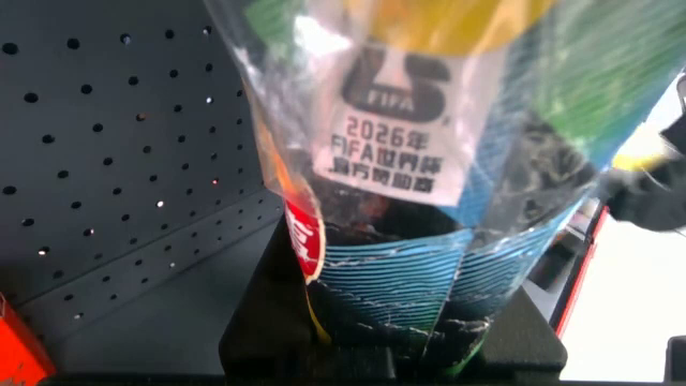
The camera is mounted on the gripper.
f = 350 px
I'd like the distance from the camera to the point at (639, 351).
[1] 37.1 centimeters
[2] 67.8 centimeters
1
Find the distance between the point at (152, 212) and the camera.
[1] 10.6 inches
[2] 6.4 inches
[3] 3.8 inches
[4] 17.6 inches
1
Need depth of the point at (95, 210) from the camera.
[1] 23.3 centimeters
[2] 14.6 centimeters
1
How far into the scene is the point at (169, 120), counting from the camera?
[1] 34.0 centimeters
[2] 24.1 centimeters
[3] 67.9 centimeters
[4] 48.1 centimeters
2
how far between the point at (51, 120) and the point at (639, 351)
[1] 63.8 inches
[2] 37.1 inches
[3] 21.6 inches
3
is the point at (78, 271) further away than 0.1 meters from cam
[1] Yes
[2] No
1
